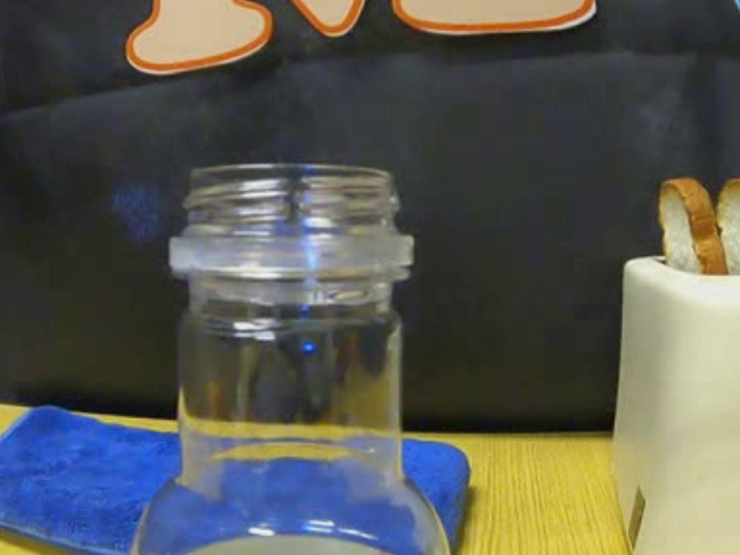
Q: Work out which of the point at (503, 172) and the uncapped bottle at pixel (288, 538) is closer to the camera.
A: The uncapped bottle at pixel (288, 538)
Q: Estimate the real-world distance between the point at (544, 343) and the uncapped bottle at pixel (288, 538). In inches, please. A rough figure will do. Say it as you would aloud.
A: Sixteen inches
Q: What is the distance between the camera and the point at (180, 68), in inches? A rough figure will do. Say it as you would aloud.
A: Eighteen inches
